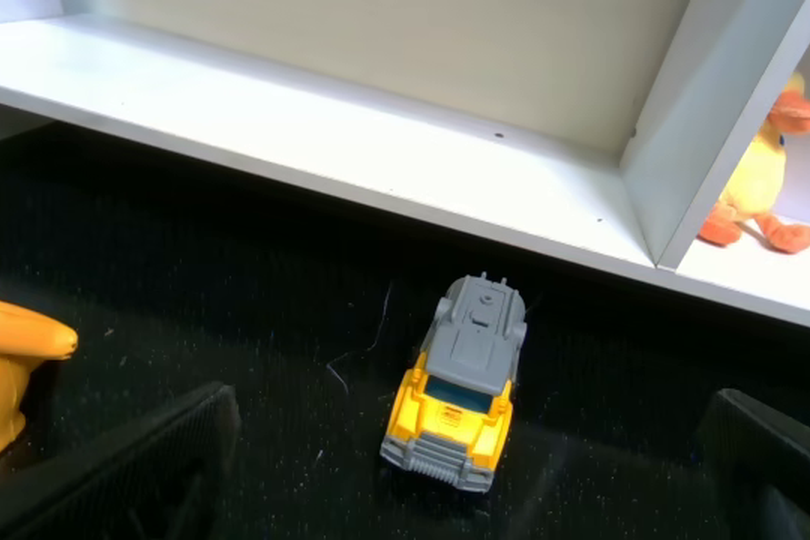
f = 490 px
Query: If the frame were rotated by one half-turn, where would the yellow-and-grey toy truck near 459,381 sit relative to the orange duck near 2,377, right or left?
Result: left
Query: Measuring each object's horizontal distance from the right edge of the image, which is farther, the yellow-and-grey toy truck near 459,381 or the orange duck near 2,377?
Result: the orange duck
